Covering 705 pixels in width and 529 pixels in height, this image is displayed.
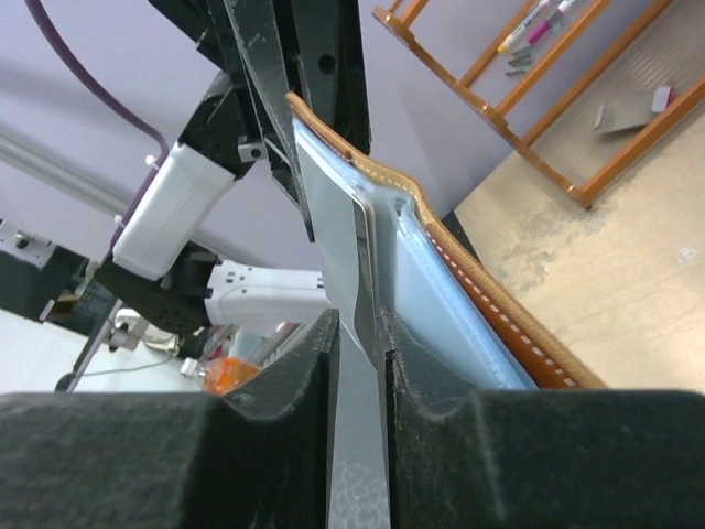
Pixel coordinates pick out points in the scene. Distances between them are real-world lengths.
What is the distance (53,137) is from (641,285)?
800mm

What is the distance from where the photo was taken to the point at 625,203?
478 mm

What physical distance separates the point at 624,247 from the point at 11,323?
3.208m

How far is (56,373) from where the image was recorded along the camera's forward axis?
8.323 ft

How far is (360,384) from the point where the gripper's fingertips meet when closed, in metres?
0.582

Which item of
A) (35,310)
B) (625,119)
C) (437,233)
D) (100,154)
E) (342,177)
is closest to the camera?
(437,233)

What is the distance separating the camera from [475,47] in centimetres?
62.2

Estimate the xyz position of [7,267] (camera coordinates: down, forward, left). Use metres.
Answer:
(-0.007, 1.018, 0.841)

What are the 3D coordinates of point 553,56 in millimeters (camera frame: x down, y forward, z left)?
(-220, 441, -200)

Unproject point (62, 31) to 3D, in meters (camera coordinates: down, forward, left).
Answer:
(-0.313, 0.560, 0.390)

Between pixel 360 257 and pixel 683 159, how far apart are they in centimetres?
46.4

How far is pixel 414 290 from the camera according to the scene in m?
0.127

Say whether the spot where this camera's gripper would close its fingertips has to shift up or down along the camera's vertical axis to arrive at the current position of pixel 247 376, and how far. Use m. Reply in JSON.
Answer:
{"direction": "down", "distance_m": 0.192}

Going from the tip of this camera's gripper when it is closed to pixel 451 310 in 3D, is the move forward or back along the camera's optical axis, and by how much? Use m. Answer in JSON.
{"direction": "back", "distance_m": 0.036}

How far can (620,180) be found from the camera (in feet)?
1.628

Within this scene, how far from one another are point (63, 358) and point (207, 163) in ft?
9.548

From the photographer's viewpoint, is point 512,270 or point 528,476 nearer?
point 528,476

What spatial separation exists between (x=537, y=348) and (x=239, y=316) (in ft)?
1.467

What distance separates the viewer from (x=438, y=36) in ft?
2.004

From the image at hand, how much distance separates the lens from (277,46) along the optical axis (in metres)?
0.199

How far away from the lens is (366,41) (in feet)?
1.984

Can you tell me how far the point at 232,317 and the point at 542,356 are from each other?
45.2 centimetres

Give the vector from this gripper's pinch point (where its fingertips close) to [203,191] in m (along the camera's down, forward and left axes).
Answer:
(-0.084, 0.222, 0.134)

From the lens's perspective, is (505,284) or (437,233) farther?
(505,284)

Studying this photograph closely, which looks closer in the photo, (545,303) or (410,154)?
(545,303)

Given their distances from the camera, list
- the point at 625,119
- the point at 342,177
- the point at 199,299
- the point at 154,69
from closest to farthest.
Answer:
the point at 342,177
the point at 199,299
the point at 625,119
the point at 154,69

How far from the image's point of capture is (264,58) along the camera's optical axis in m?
0.199
